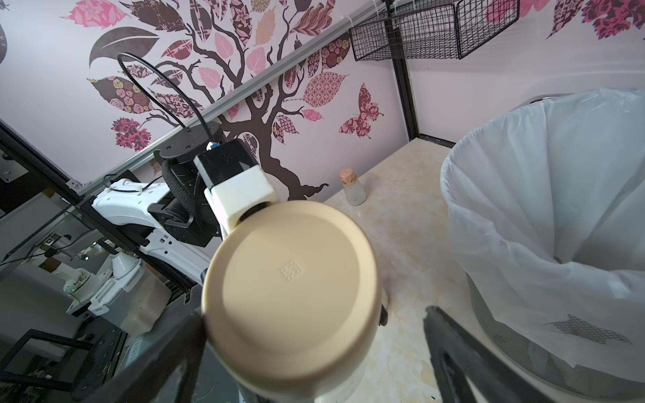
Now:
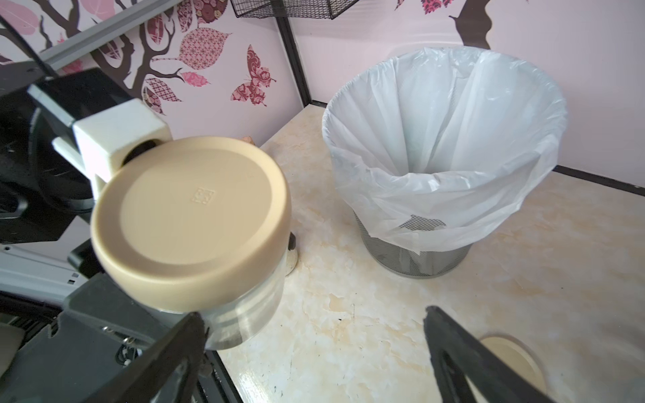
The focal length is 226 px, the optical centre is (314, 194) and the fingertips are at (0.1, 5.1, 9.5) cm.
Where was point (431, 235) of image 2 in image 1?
[600, 351]
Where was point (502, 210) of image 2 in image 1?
out of view
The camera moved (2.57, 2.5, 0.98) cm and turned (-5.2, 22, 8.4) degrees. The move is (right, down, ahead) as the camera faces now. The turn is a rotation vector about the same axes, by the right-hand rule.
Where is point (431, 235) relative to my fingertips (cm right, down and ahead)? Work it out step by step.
In image 1: (600, 351)
Lens distortion: small, but non-square pixels can throw off triangulation
Depth by eye ≈ 25.7 cm
Right of the camera ≈ 13.3 cm
Down from the camera ≈ 4.4 cm
From the fingertips = (right, down, depth) - fingertips = (13.3, 4.4, 25.7) - (0.1, 5.1, 9.5) = (13.2, -0.7, 16.2) cm
Between the fingers? no
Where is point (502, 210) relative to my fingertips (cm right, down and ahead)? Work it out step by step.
In image 1: out of view, so can't triangulate
Depth by eye ≈ 24.0 cm
Right of the camera = (x - centre x) * depth / focal length = (502 - 314) * 24.0 / 226 = 20.0 cm
Down from the camera = (y - centre y) * depth / focal length = (210 - 194) * 24.0 / 226 = 1.7 cm
From the fingertips = (right, down, depth) - fingertips = (20.0, 1.7, 24.0) - (0.1, 5.1, 9.5) = (19.9, -3.4, 14.5) cm
Between the fingers? no
